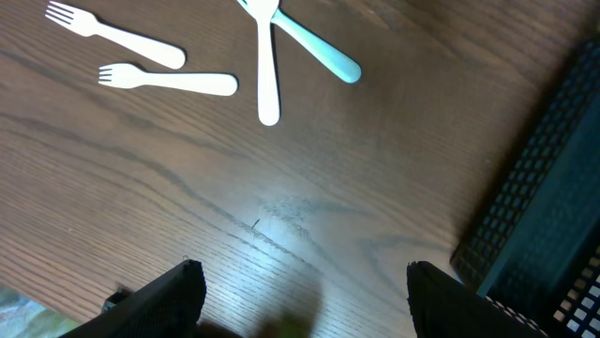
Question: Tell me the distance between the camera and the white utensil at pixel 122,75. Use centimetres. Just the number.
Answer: 33.7

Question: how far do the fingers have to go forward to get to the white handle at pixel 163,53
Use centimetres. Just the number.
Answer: 28.2

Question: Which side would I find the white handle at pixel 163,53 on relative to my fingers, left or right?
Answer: left

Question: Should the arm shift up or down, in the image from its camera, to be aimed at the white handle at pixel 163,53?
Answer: up

